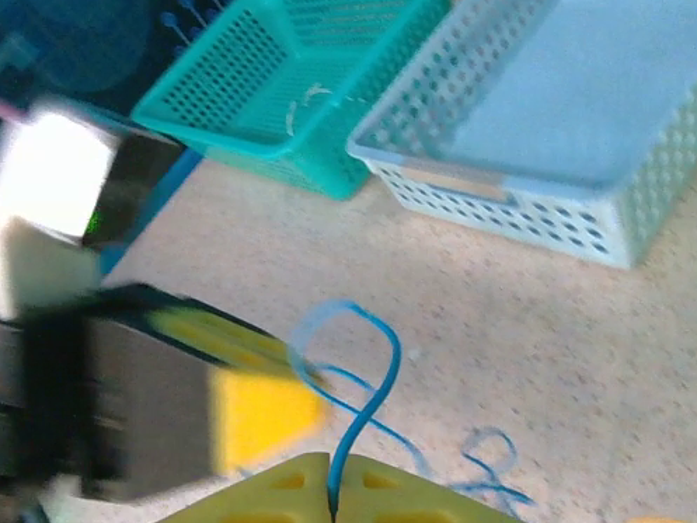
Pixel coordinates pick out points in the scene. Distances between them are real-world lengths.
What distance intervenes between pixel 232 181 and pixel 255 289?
19.3 centimetres

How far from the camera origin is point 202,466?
162 millimetres

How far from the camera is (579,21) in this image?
0.49 m

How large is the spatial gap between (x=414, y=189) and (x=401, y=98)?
77mm

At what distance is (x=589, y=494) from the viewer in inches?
10.90

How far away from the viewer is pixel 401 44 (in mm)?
460

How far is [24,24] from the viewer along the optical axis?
62.4cm

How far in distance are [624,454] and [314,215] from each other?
0.34 m

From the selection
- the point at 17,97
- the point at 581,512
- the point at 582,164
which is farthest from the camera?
the point at 17,97

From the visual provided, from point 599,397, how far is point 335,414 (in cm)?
17.0

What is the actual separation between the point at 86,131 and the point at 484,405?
26.7 cm

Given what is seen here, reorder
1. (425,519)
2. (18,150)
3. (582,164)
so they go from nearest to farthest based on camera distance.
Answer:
(425,519) → (18,150) → (582,164)

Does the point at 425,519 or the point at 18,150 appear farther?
the point at 18,150

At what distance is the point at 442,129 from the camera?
18.67 inches

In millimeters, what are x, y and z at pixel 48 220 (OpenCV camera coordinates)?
(-93, -13, 166)

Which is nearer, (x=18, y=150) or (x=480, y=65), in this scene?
(x=18, y=150)

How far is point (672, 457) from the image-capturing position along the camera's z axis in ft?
0.88

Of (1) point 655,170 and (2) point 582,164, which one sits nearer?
(1) point 655,170

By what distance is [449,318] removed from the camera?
1.256ft

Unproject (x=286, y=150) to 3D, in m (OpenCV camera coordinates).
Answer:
(-0.047, -0.084, 0.420)

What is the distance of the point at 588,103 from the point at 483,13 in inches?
4.68

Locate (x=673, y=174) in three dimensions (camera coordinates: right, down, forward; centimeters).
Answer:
(18.9, -5.0, 32.6)

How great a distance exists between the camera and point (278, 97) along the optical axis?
701 mm
